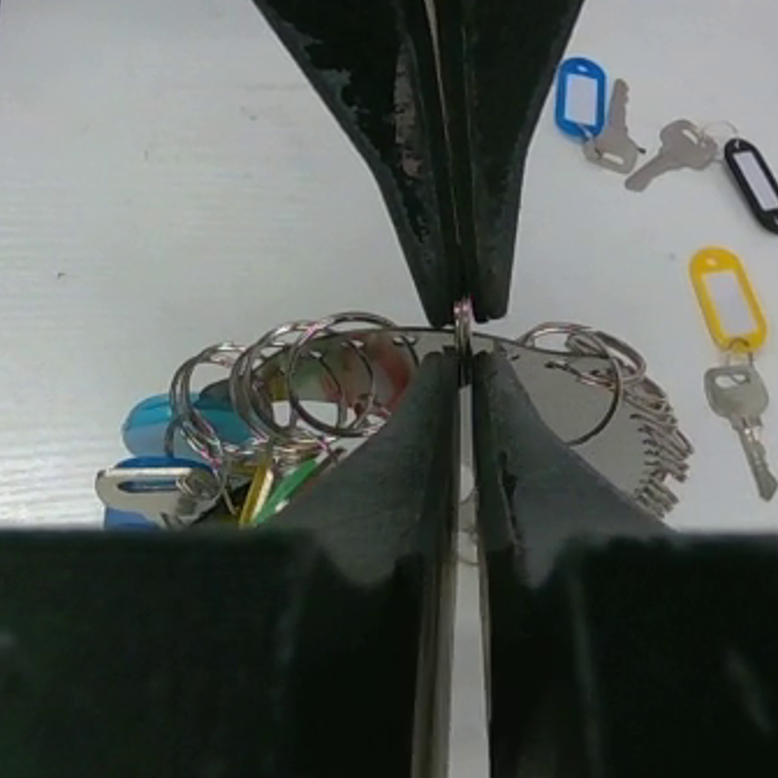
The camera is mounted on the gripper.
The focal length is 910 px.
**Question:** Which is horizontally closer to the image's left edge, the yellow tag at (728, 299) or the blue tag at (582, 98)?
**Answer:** The blue tag

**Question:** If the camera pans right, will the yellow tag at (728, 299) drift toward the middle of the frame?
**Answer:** Yes

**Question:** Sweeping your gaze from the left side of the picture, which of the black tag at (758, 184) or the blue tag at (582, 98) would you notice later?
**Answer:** The black tag

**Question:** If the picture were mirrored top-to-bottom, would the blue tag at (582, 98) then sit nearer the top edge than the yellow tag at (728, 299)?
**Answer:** No

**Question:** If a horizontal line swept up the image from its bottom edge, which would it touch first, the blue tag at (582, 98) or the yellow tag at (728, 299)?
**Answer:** The yellow tag

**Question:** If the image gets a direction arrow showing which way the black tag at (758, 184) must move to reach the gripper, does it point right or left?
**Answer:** Left

